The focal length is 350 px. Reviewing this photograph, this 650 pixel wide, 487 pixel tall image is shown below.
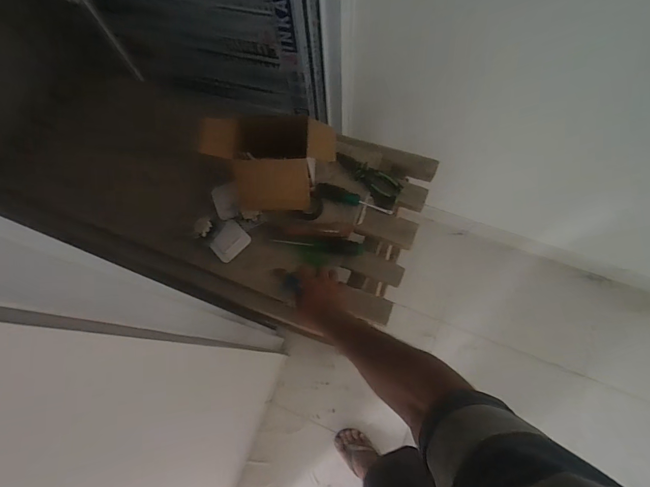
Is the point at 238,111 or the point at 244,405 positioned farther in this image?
the point at 244,405

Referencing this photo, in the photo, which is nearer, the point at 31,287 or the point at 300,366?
the point at 31,287

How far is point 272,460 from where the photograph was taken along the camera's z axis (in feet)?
3.865

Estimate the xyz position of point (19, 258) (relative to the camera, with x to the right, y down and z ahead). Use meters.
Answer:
(-0.240, 0.012, 0.265)

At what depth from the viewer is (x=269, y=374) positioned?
4.077 feet

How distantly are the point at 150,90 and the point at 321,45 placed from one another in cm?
67.3

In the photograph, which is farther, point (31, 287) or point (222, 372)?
point (222, 372)

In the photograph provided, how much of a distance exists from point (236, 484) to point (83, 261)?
111.7 cm

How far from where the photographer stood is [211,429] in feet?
3.825

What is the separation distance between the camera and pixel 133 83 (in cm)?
113.7

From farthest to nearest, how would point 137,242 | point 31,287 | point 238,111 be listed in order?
point 238,111 → point 137,242 → point 31,287

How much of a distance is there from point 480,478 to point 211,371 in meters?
1.117

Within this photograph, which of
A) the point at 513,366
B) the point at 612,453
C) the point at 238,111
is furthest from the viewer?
the point at 513,366

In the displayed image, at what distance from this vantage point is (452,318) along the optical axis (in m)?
1.264

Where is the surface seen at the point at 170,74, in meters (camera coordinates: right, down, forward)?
(-0.452, -0.492, 1.001)

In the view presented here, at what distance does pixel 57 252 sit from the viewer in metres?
0.302

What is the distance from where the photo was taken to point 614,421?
1.149 metres

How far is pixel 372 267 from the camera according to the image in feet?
2.412

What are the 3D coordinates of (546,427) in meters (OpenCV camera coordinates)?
(0.796, 0.664, 1.294)

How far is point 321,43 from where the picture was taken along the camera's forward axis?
757 millimetres

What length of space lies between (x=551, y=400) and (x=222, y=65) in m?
1.529

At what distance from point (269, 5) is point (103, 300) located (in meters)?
0.636

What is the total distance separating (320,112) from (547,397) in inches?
49.29
